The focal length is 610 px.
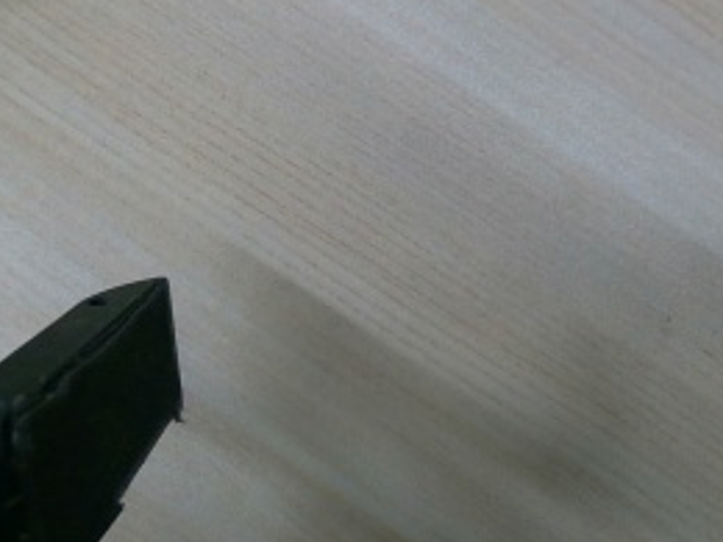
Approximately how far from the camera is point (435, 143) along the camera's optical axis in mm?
124

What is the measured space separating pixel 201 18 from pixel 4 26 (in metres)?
0.042

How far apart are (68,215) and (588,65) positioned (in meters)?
0.112

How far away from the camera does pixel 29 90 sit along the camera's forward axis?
0.425 ft

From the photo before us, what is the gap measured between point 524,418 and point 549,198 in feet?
0.147

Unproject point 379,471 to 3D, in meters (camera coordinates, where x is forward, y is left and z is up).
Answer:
(0.119, -0.004, -0.039)

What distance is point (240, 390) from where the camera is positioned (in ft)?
0.399

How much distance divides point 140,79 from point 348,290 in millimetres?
62

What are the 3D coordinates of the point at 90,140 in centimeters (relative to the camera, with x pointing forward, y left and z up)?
(12.8, 5.6, 2.7)

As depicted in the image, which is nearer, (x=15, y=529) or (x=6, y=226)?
(x=15, y=529)

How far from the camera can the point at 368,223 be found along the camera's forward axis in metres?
0.123

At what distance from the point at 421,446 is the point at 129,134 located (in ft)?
0.285

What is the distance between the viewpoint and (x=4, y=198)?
12.8 cm

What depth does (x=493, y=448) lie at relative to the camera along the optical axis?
0.118 meters

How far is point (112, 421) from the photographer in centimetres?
7.3

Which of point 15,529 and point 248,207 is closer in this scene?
point 15,529

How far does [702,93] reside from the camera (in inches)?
4.83

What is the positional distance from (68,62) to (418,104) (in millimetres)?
74

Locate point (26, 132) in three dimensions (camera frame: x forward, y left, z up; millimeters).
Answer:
(129, 69, 29)

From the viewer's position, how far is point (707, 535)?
0.115 meters

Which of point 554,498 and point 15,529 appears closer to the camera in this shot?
point 15,529
